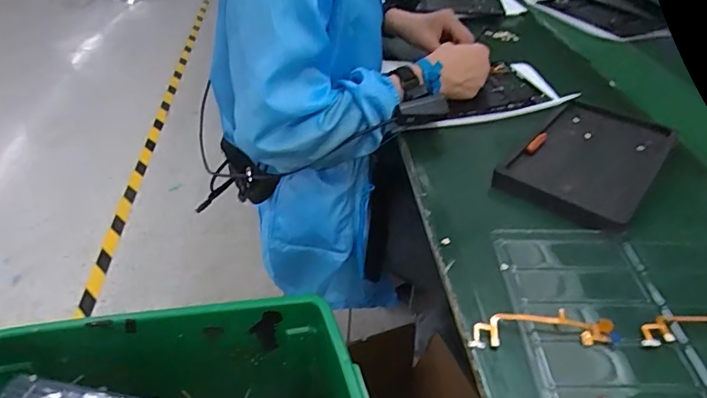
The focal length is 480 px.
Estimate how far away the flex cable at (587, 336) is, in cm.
41.8
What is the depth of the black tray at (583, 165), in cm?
62.5
